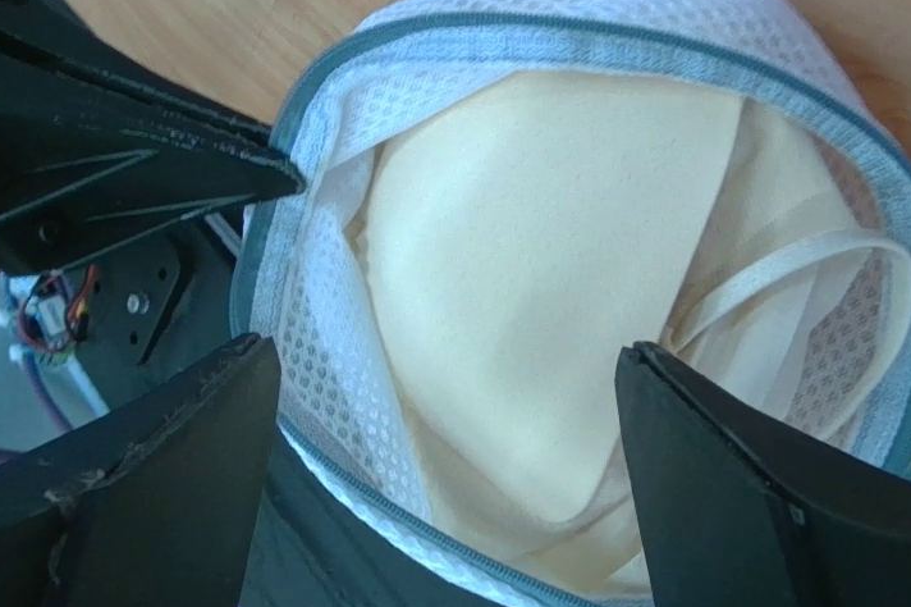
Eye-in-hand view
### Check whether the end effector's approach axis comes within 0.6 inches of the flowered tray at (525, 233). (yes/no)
There isn't a flowered tray in this view.

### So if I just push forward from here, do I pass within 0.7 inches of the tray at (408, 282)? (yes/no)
No tray in view, so I can't say.

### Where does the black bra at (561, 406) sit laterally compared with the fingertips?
This photo doesn't show any black bra.

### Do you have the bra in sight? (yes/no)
yes

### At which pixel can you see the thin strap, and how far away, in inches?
(795, 256), 6.8 inches

